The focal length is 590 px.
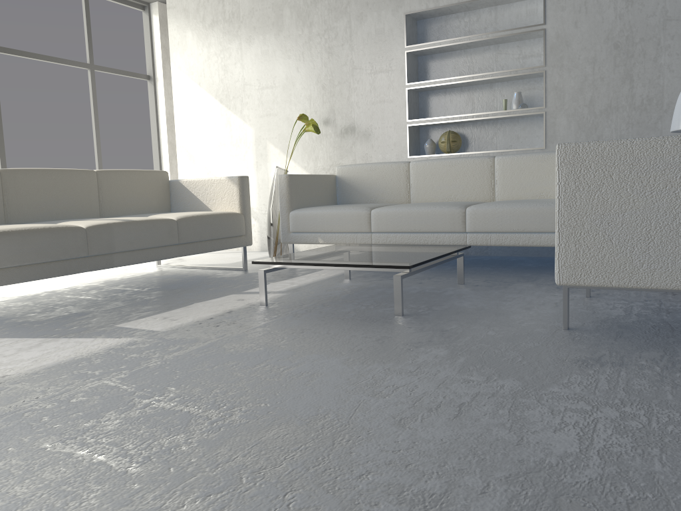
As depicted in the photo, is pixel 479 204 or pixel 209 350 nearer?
pixel 209 350

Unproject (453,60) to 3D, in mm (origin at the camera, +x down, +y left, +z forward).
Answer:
(-1371, -795, 4157)

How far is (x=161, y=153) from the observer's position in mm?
6342

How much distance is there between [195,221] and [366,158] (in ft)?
5.08

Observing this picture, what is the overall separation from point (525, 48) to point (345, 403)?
131 inches

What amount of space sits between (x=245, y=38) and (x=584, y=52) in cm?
258

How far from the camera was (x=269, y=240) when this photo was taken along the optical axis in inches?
166

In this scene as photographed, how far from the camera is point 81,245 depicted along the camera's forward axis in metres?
2.64

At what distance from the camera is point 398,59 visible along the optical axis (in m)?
4.13

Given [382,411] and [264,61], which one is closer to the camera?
[382,411]

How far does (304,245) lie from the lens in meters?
4.69

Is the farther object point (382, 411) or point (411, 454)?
point (382, 411)

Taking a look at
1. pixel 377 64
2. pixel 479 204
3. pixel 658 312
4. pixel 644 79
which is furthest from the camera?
pixel 377 64

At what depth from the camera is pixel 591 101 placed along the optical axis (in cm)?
356

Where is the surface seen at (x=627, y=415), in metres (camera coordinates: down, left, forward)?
(0.33, -0.58, 1.20)

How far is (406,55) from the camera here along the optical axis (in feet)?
13.4

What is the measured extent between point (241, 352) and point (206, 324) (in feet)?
1.49

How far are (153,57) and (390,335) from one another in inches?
211

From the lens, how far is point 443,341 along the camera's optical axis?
5.99ft

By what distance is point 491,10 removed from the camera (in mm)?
3989

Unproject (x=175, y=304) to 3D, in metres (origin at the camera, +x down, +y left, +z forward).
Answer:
(0.22, 0.74, 2.64)

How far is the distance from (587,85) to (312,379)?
2.91 metres

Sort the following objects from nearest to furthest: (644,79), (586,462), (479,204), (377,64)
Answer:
(586,462) < (479,204) < (644,79) < (377,64)
